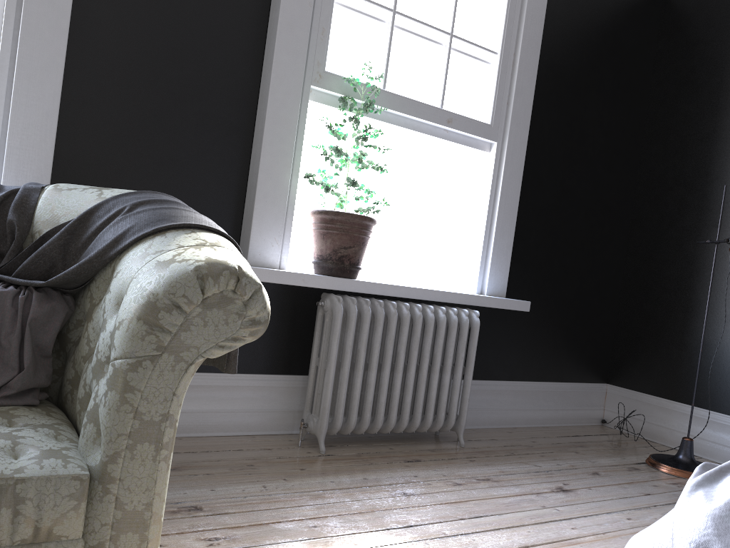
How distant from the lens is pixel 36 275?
6.47 feet

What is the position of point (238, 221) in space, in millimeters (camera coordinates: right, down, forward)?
(-664, -342, 3319)

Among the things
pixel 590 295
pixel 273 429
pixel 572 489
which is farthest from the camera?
pixel 590 295

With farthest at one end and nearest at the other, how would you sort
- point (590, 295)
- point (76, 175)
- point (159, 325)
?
point (590, 295)
point (76, 175)
point (159, 325)

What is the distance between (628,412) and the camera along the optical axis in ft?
16.0

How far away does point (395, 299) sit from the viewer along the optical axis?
3905mm

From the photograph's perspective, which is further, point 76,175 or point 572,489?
point 572,489

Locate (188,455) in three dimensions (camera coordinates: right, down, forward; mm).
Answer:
(-824, 789, 2953)

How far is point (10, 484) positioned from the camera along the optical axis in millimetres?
1372

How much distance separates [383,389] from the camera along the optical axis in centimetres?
345

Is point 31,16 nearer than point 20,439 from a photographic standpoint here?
No

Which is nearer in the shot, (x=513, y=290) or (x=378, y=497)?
(x=378, y=497)

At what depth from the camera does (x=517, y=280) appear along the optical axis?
4447 mm

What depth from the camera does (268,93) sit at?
3.20 m

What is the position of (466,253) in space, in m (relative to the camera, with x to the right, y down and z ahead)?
(0.70, -0.23, 4.36)

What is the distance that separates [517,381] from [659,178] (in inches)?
76.7

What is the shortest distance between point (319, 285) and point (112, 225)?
4.78ft

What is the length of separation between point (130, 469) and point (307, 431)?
1903mm

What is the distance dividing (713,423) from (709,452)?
196mm

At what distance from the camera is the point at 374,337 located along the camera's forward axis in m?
3.40

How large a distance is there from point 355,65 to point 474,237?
1.36 meters

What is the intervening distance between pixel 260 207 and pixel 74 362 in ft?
4.96

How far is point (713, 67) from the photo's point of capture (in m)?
4.61
